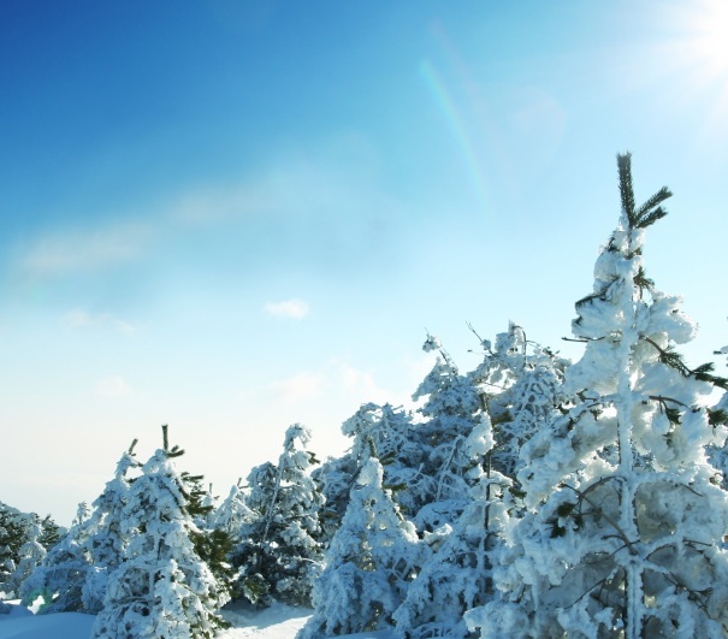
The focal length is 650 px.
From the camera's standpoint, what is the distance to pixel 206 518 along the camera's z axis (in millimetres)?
35573

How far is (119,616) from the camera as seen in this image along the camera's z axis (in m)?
17.3

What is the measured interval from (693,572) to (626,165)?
15.6 feet

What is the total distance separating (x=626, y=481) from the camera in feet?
23.5

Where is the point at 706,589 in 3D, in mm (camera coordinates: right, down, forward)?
(3687, 2925, 6985)

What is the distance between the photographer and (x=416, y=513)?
29810mm

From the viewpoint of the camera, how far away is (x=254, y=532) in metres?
30.0

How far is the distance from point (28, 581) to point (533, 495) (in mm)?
27609

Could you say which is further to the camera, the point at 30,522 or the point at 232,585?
the point at 30,522

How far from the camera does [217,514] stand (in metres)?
34.4

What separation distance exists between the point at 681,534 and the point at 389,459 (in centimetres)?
2433

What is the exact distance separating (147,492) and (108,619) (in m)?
3.45

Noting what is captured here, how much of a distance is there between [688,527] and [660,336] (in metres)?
2.10

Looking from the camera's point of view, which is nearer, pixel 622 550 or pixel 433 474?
pixel 622 550

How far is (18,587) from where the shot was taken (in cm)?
3988

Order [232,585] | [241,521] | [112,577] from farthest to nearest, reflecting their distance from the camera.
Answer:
[241,521]
[232,585]
[112,577]

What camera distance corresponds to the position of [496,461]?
32.2 metres

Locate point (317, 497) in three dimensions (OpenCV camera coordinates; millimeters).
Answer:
(-2285, 8689, 31004)

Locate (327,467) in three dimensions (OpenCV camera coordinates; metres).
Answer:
(-1.95, 8.00, 34.31)

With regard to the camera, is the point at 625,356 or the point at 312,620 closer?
the point at 625,356

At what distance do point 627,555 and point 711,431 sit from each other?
5.22 ft

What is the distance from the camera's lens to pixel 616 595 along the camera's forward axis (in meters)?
7.14

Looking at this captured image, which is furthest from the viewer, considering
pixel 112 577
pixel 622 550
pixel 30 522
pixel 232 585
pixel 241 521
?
pixel 30 522
